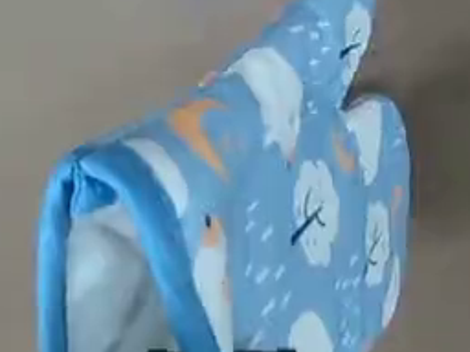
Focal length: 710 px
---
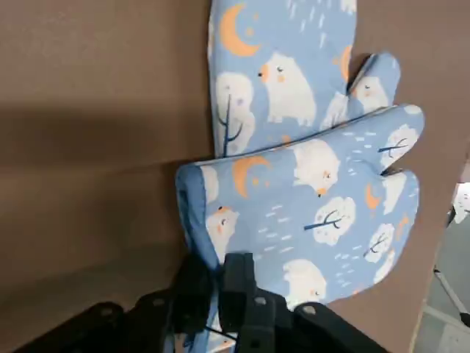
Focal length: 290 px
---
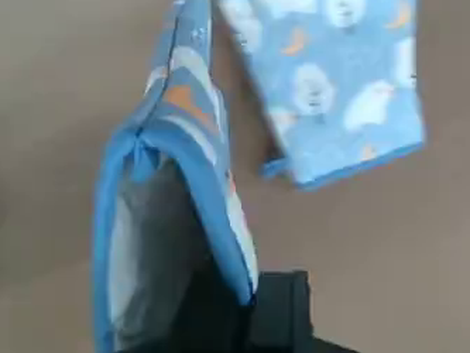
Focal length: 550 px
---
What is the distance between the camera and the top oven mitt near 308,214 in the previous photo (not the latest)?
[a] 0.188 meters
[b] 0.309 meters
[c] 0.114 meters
a
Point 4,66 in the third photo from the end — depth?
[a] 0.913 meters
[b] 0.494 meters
b
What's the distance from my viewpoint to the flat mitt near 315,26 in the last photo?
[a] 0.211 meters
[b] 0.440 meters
b
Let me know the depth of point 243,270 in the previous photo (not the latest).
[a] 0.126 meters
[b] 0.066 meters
a
